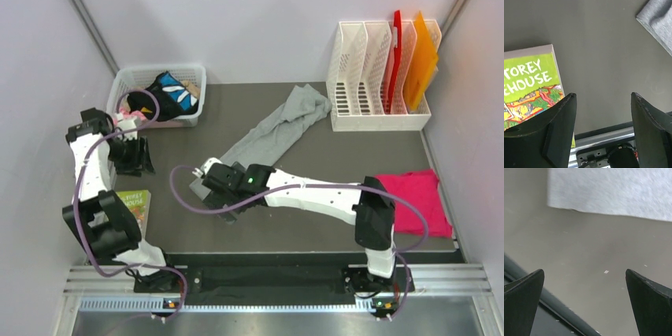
For alignment with the green book at (505,83), what lateral step should the arm take? Left by 0.137 m
Tell me the along-axis distance from the gripper's tips to the green book at (505,83). 0.065 m
